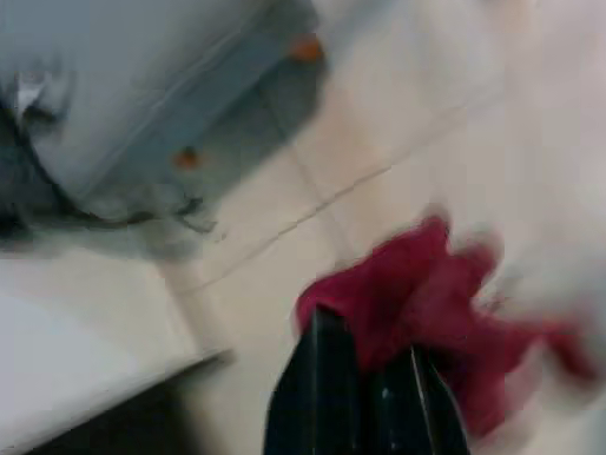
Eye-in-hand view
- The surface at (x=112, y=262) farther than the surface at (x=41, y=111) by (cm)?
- roughly 26.6 cm
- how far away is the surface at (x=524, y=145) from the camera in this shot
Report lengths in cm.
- roughly 76.2 cm
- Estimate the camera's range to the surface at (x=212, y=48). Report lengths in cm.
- roughly 61.0 cm
